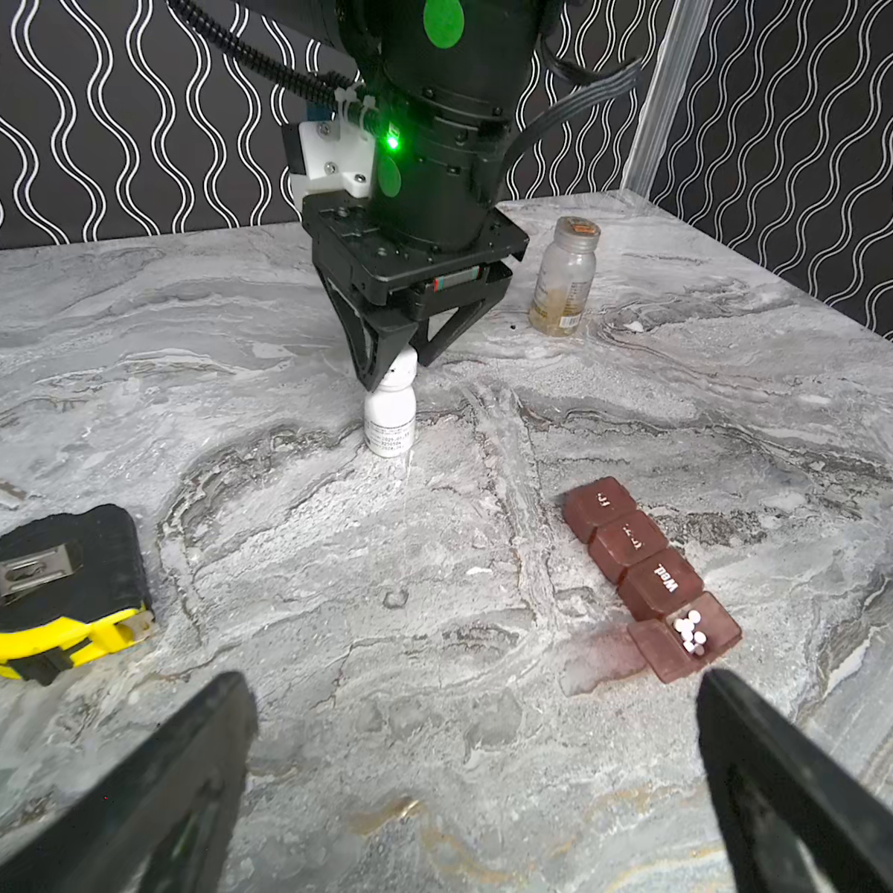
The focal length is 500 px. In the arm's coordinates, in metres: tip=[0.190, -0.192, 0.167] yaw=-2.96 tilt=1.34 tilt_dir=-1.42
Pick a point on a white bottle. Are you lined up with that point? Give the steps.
White bottle: pixel (392, 398)
Where the gripper would land if lowered straight down: (414, 890)
Offset right in the picture ≈ -0.035 m
Offset up in the picture ≈ 0.212 m
Picture right, in the arm's axes = (cos(yaw), sin(yaw)) = (cos(-2.96), sin(-2.96)) = (-0.984, -0.181)
Picture up, in the arm's axes = (-sin(yaw), cos(yaw)) = (0.181, -0.984)
Move = offset right · picture right + offset up · picture up = -0.035 · (-0.984, -0.181) + 0.212 · (0.181, -0.984) = (0.073, -0.202) m
Target = tip + move = (0.190, -0.192) + (0.073, -0.202) = (0.263, -0.394) m
Distance to move = √(0.073² + (-0.202)²) = 0.215 m
Lined up (within 0.02 m)? 0.215 ≥ 0.02, so no
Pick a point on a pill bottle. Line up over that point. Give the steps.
Pill bottle: pixel (565, 274)
Where the gripper would land if lowered straight down: (414, 890)
Offset right in the picture ≈ 0.099 m
Offset up in the picture ≈ 0.384 m
Picture right, in the arm's axes = (cos(yaw), sin(yaw)) = (cos(-2.96), sin(-2.96)) = (-0.984, -0.181)
Picture up, in the arm's axes = (-sin(yaw), cos(yaw)) = (0.181, -0.984)
Move = offset right · picture right + offset up · picture up = 0.099 · (-0.984, -0.181) + 0.384 · (0.181, -0.984) = (-0.028, -0.396) m
Target = tip + move = (0.190, -0.192) + (-0.028, -0.396) = (0.162, -0.588) m
Distance to move = √((-0.028)² + (-0.396)²) = 0.397 m
Lined up already (within 0.02 m)? 0.397 ≥ 0.02, so no
